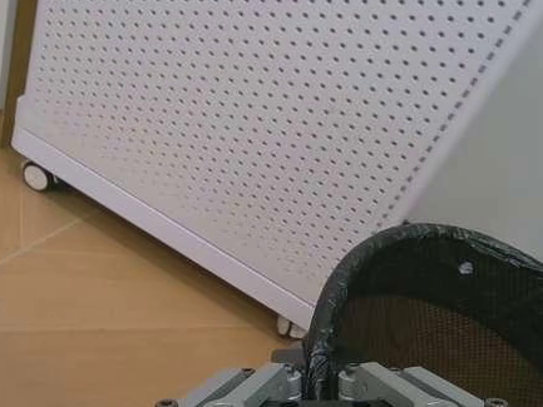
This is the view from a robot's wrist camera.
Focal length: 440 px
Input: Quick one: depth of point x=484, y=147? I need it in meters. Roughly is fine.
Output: The camera is 0.81 meters from point x=484, y=147.
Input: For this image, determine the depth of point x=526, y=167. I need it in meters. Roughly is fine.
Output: Approximately 0.80 meters.
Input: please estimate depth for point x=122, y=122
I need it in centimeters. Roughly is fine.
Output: Its depth is about 65 centimeters.
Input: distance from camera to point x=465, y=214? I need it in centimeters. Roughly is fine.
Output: It's 87 centimeters away.
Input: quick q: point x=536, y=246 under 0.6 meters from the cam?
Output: nope
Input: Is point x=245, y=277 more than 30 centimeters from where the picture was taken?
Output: yep
